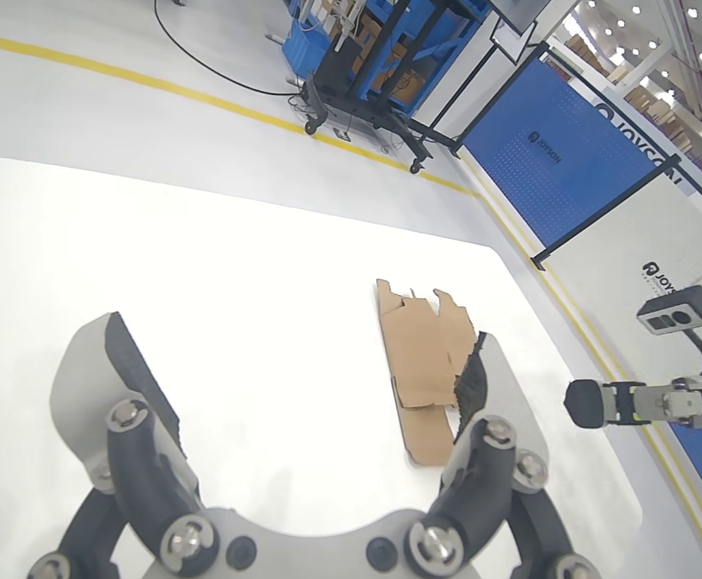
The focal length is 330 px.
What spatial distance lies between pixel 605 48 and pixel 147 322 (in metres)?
5.738

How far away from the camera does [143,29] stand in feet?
5.926

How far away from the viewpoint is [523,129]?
318.5cm

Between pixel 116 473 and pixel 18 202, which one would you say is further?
pixel 18 202

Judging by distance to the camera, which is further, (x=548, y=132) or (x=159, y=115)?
(x=548, y=132)

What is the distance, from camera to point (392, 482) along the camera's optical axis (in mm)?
296

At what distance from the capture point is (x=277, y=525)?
0.709 ft

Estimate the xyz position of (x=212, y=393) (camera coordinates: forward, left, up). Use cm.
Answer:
(24.3, 10.9, -8.2)

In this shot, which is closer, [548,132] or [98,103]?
[98,103]

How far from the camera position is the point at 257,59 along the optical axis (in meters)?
2.375

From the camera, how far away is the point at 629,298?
255.4cm

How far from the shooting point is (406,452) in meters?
0.325

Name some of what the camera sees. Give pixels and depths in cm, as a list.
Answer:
- blue partition panel (554, 181): 297.8 cm
- white panel (643, 243): 249.6 cm
- blue board (583, 152): 281.1 cm

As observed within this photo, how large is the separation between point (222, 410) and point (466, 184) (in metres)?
3.439

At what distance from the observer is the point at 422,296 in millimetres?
508

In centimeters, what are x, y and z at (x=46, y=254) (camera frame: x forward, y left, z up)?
(22.6, 23.4, 2.9)

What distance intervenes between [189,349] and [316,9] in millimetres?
3635

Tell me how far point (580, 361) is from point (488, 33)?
2618mm
